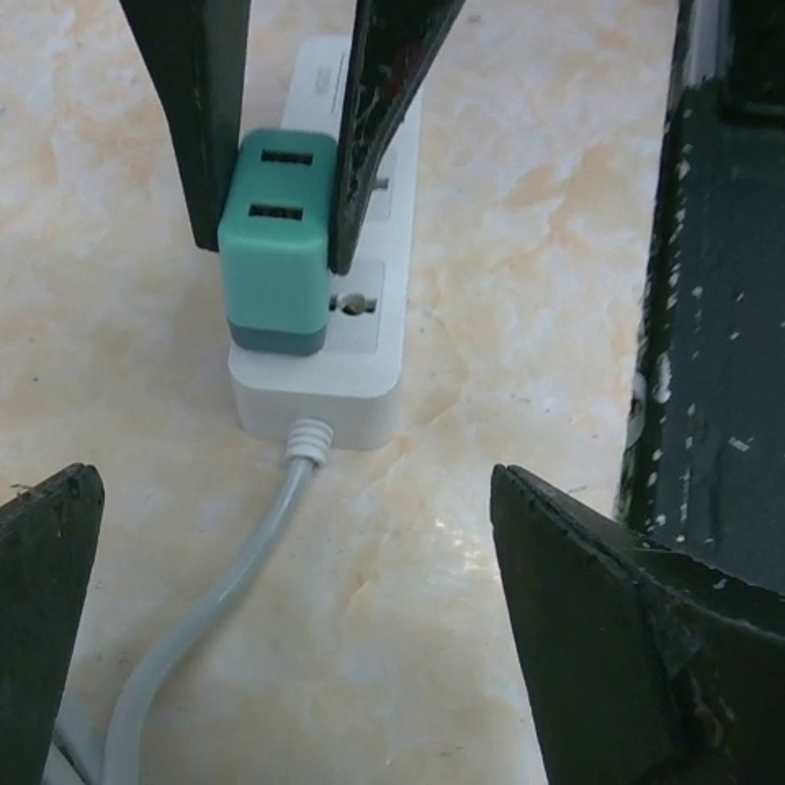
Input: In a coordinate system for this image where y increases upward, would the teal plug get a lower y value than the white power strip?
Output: no
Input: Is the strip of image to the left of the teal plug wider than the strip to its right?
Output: no
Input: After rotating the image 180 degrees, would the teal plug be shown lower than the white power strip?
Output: yes
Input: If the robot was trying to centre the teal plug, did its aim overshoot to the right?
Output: yes
